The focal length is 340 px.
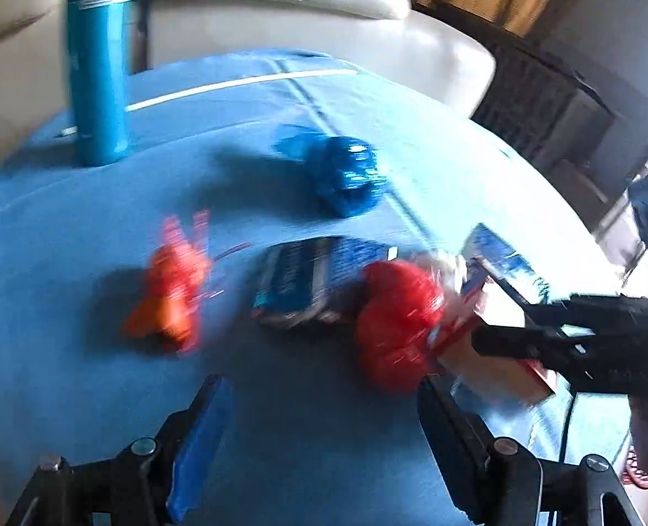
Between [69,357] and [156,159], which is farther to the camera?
[156,159]

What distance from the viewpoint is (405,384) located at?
18.1 centimetres

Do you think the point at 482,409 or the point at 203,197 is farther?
the point at 203,197

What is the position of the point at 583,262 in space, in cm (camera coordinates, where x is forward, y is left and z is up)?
(39.9, -38.7, 1.0)

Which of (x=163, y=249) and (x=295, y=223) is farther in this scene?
(x=295, y=223)

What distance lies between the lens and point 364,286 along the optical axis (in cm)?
21.6

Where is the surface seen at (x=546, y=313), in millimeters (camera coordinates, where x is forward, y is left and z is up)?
(201, -157, -32)

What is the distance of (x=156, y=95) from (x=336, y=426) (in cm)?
46.6

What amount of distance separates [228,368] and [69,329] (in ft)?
0.365

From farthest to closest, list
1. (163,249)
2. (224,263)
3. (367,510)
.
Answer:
(224,263), (163,249), (367,510)

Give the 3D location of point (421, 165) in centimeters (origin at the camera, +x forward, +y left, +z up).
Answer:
(41.7, -12.7, 12.9)

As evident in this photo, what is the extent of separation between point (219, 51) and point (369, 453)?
71.4cm

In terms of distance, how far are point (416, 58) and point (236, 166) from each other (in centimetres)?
64.9

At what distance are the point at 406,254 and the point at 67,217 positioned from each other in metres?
0.298

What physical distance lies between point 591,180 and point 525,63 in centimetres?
82.6

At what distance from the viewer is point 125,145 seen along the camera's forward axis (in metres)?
0.290

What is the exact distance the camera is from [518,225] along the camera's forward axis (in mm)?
395

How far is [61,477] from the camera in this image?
0.162 feet

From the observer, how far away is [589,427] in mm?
215

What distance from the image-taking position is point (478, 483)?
6.2 centimetres

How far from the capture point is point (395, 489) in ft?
0.522

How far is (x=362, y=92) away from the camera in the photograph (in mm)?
561

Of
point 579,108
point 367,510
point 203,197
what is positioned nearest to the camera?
point 367,510
